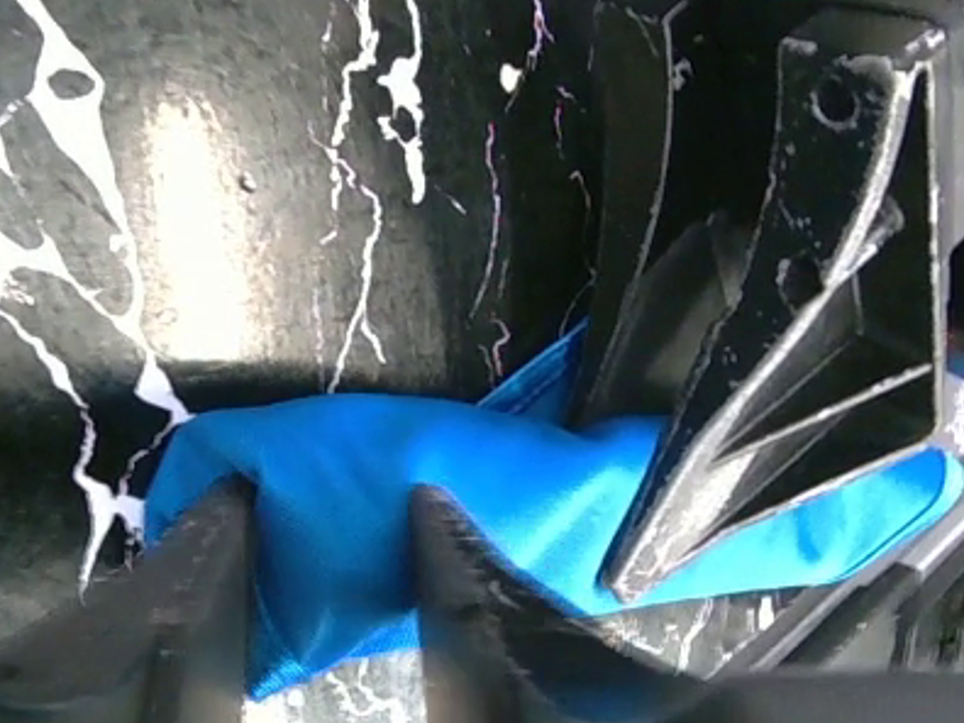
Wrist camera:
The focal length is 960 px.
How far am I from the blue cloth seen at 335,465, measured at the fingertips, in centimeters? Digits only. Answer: 0.6
